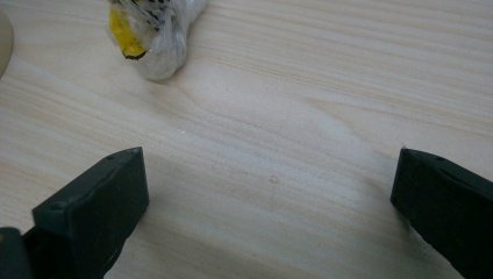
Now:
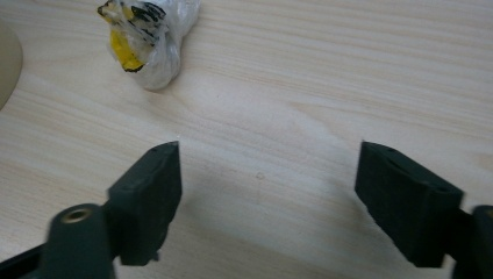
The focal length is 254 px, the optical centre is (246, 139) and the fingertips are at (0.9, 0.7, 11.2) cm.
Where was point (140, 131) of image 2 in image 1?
[140, 126]
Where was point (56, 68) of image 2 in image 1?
[50, 53]
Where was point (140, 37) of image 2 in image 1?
[143, 18]
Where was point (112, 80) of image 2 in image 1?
[111, 69]
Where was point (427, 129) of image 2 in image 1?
[459, 132]
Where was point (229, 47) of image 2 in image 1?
[240, 36]
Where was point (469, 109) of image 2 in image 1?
out of view
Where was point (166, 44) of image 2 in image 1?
[172, 30]
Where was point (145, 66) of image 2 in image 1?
[148, 53]
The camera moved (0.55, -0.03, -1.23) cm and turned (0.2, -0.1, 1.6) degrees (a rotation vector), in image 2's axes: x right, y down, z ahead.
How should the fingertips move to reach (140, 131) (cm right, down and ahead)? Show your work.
Match in image 1: (140, 126)
Lens distortion: small
With the camera's turn undone = (140, 126) rotated by (-0.2, 0.1, -1.6) degrees = (140, 130)
Shift in y = 130 - 131 = -1 px, too small to triangulate
Estimated depth ≈ 12.4 cm
Right of the camera = (x - centre x) * depth / focal length = (140 - 246) * 12.4 / 254 = -5.2 cm
Down from the camera = (y - centre y) * depth / focal length = (131 - 139) * 12.4 / 254 = -0.4 cm
Offset = (right, down, depth) - fingertips = (-5.2, -0.4, 12.4) - (0.9, 0.7, 11.2) = (-6.1, -1.1, 1.2) cm
If I closed now, would that point be between the fingertips? no
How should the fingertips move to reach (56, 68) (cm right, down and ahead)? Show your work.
Match in image 1: (50, 53)
Lens distortion: small
With the camera's turn undone = (50, 53) rotated by (-0.2, 0.1, -1.6) degrees = (49, 60)
Shift in y = 60 - 68 = -8 px, too small to triangulate
Estimated depth ≈ 14.5 cm
Right of the camera ≈ -11.0 cm
Down from the camera ≈ -4.1 cm
Offset = (right, down, depth) - fingertips = (-11.0, -4.1, 14.5) - (0.9, 0.7, 11.2) = (-11.9, -4.8, 3.3) cm
If I closed now, would that point be between the fingertips? no
